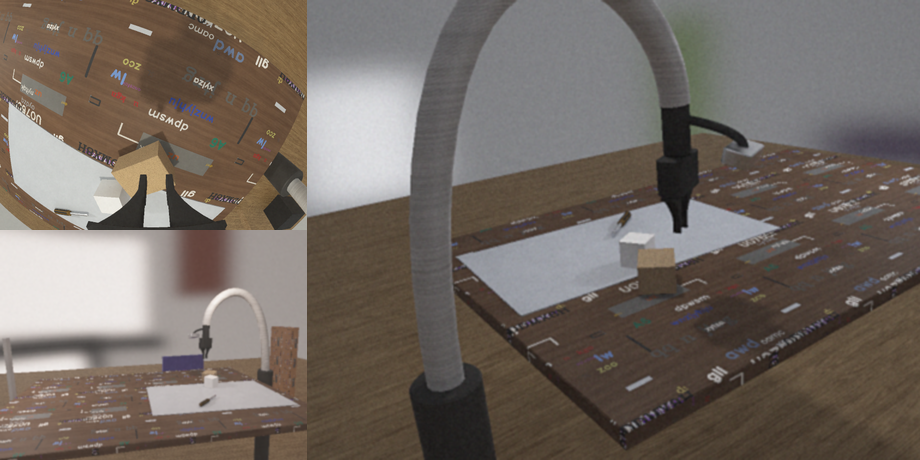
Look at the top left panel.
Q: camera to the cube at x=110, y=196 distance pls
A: I'd estimate 23.5 centimetres.
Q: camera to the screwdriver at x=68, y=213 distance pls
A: I'd estimate 32.1 centimetres.
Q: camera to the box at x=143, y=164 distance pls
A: I'd estimate 21.0 centimetres.
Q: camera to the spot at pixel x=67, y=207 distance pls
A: I'd estimate 33.4 centimetres.
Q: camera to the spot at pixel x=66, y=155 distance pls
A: I'd estimate 27.7 centimetres.
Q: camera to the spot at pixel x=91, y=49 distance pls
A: I'd estimate 22.0 centimetres.
